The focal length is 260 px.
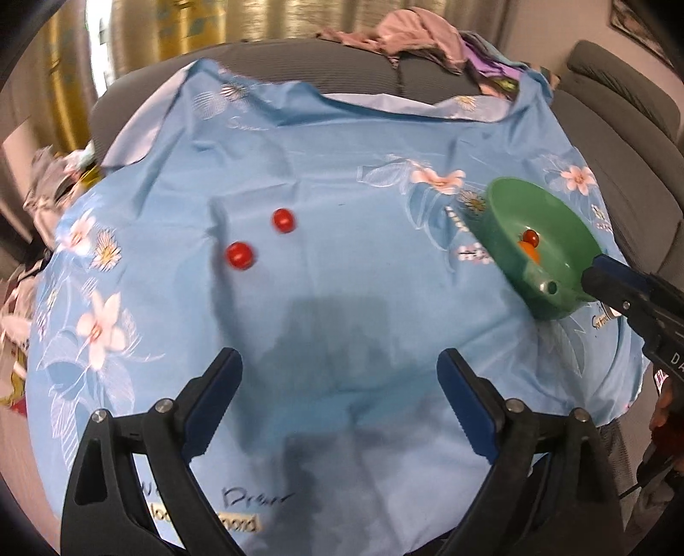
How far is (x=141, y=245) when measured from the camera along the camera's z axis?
0.241 meters

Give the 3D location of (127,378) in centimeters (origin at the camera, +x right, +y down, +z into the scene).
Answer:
(-19.8, 9.1, 16.6)

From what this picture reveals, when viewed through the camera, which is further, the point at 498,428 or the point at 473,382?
the point at 473,382

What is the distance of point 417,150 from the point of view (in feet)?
1.442

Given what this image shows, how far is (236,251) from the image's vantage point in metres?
0.243

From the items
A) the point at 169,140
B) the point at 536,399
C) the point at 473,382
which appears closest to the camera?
the point at 473,382

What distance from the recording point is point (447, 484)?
142mm

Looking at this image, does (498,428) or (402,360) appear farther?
(402,360)

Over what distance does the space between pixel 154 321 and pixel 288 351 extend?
0.454ft

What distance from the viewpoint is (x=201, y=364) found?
0.613 feet

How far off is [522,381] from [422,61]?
740mm

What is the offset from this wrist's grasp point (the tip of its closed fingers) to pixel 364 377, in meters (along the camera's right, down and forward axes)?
(0.018, 0.045, 0.072)

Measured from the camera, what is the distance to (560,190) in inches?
19.71

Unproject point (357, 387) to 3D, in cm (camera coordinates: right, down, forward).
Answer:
(1.2, 8.6, 19.8)

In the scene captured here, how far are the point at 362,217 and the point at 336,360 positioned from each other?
18.2cm

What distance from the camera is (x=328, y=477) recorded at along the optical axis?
0.133 m

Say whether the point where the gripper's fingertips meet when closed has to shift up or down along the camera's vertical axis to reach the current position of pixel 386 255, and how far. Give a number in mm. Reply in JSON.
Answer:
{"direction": "up", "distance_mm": 61}

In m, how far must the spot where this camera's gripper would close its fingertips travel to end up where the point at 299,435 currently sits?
0.070

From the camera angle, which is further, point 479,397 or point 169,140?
point 169,140

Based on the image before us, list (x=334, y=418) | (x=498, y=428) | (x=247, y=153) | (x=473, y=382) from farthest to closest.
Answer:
(x=247, y=153) → (x=334, y=418) → (x=473, y=382) → (x=498, y=428)

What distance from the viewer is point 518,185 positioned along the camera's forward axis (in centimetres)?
29.7

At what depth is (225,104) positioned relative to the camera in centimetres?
41.2

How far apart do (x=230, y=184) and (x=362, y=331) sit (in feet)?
0.789

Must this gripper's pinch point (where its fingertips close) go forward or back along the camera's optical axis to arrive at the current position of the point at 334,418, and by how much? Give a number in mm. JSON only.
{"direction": "forward", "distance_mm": 26}

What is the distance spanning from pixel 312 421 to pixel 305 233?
202mm

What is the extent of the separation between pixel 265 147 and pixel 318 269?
0.754 ft

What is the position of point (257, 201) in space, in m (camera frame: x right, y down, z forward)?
(-0.104, -0.094, 0.296)
